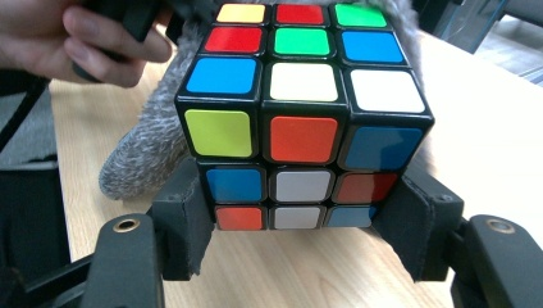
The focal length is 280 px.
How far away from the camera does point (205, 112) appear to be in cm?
6.5

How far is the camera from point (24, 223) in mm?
250

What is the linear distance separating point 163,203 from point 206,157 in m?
0.017

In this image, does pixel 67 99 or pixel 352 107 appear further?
pixel 67 99

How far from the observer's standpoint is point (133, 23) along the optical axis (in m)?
0.147

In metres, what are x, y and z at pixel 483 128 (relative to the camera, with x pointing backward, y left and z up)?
(-0.315, -0.243, 0.028)

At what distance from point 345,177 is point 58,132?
26.4 cm

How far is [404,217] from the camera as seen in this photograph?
0.079 m

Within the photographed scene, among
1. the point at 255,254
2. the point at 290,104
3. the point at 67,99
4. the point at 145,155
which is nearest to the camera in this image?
the point at 290,104

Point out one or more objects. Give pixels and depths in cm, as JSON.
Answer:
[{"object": "scrambled puzzle cube", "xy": [301, 108], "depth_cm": 6.3}]

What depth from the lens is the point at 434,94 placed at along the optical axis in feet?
1.182

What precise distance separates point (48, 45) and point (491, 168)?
0.382 meters

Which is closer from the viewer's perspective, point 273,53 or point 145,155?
point 273,53

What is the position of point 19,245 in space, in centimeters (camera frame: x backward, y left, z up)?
(-24.0, 21.8, -8.0)

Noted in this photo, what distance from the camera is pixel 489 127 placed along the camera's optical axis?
0.318 meters

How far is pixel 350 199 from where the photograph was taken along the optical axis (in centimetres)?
8.7

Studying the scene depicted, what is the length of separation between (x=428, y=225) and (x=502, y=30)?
367.8cm

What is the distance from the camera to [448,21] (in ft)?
4.221
